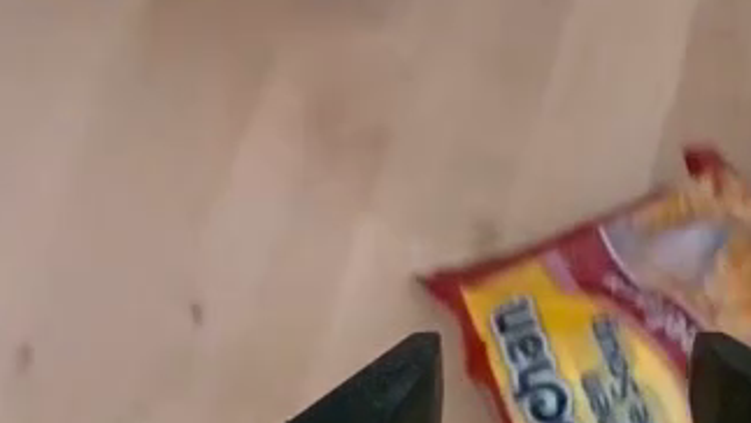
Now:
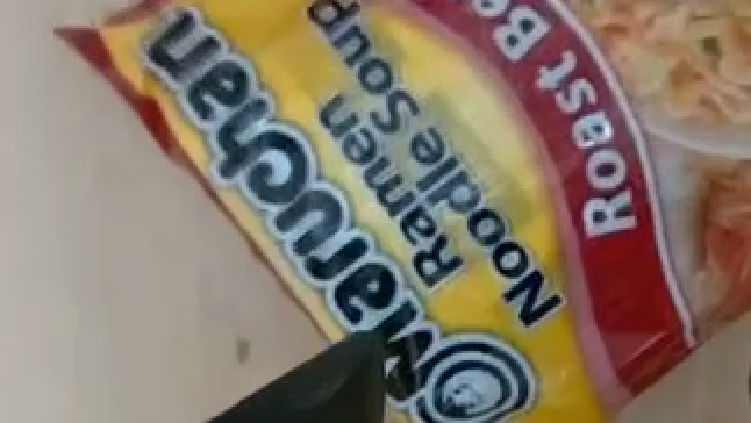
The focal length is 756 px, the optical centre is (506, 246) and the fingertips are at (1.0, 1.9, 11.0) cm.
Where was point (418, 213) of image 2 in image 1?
out of view
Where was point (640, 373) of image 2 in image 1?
out of view
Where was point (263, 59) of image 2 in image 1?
[555, 338]
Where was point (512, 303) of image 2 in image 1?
out of view
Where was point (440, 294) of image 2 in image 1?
out of view
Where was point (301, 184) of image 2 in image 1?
[560, 417]
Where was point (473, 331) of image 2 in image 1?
out of view
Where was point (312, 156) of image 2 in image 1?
[570, 402]
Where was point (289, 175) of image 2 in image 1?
[554, 409]
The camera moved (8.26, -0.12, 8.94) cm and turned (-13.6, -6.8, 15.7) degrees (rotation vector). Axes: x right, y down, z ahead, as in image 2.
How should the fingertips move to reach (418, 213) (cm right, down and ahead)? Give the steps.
Same point in image 1: out of view, so can't triangulate
Estimated depth: about 12.9 cm
Right of the camera = (x - centre x) * depth / focal length = (418 - 506) * 12.9 / 756 = -1.5 cm
Down from the camera = (y - centre y) * depth / focal length = (213 - 246) * 12.9 / 756 = -0.6 cm
Offset = (right, down, depth) - fingertips = (-1.5, -0.6, 12.9) - (1.0, 1.9, 11.0) = (-2.5, -2.5, 1.9) cm
Between the fingers? no
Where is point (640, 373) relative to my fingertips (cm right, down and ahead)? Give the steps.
Same point in image 1: out of view, so can't triangulate
Estimated depth: about 13.1 cm
Right of the camera = (x - centre x) * depth / focal length = (640 - 506) * 13.1 / 756 = 2.3 cm
Down from the camera = (y - centre y) * depth / focal length = (373 - 246) * 13.1 / 756 = 2.2 cm
Offset = (right, down, depth) - fingertips = (2.3, 2.2, 13.1) - (1.0, 1.9, 11.0) = (1.3, 0.3, 2.1) cm
Between the fingers? no
